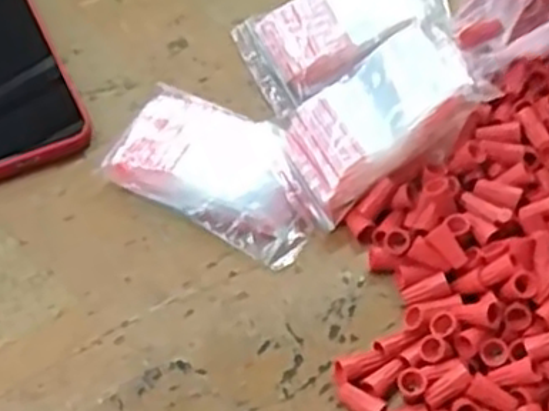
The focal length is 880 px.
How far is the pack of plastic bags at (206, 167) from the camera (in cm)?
47.3
